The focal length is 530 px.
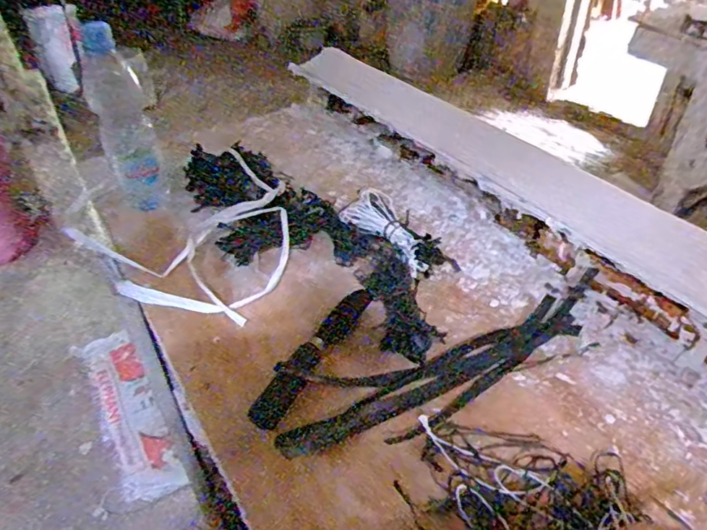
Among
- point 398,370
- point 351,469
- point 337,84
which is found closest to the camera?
point 351,469

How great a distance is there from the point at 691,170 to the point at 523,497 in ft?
4.251

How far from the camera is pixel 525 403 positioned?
0.506 m

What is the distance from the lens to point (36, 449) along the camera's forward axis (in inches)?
50.69

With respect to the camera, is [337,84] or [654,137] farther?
[654,137]

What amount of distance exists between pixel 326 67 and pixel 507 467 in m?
0.775

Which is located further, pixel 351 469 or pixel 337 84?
pixel 337 84

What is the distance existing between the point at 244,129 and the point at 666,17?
1074mm

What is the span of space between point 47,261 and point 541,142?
2.057 meters

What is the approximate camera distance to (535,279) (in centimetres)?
63.6

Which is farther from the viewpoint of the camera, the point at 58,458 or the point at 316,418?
the point at 58,458

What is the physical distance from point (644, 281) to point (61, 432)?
4.395 feet

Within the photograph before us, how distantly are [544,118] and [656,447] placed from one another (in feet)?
7.872

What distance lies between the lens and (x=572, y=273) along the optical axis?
62.0 centimetres

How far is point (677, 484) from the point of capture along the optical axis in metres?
0.445

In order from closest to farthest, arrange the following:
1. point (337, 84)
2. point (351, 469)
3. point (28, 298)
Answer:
point (351, 469), point (337, 84), point (28, 298)

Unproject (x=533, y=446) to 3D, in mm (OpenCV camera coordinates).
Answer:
(159, 160, 465)

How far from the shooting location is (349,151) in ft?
2.878

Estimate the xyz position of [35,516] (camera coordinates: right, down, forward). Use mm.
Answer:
(-728, 577, 1211)

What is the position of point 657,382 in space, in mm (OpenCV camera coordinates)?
(301, 116, 523)

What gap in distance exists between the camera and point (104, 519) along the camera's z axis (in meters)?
1.213

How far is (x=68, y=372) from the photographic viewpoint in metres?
1.518

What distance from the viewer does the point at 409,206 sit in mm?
761
